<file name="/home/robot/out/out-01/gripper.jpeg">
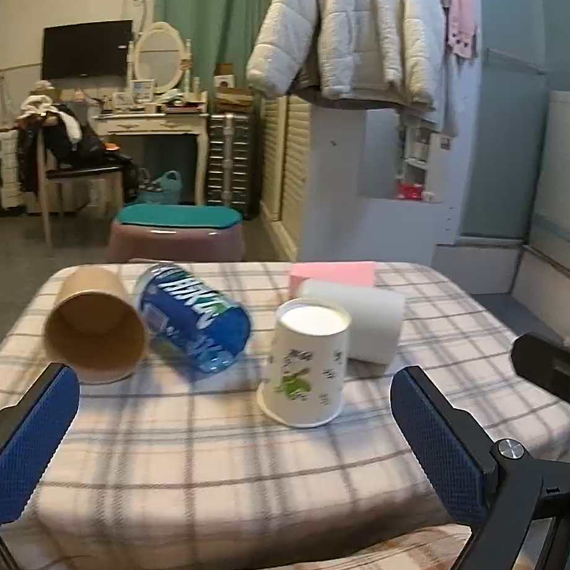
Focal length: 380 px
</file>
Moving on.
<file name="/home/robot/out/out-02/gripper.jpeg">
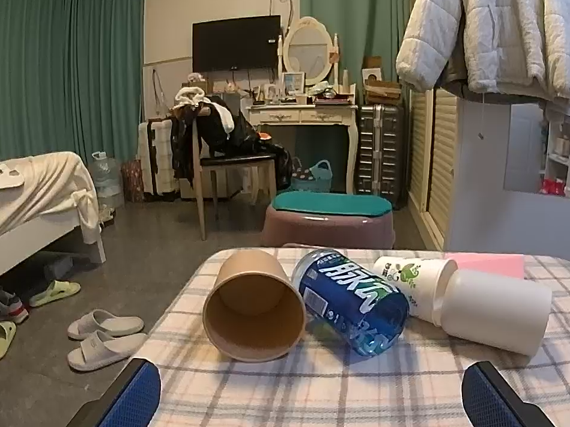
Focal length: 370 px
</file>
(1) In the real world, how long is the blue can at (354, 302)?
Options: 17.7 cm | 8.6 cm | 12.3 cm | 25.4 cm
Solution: 12.3 cm
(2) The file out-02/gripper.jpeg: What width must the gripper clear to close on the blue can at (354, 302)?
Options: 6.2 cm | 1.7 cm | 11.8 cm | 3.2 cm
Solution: 6.2 cm
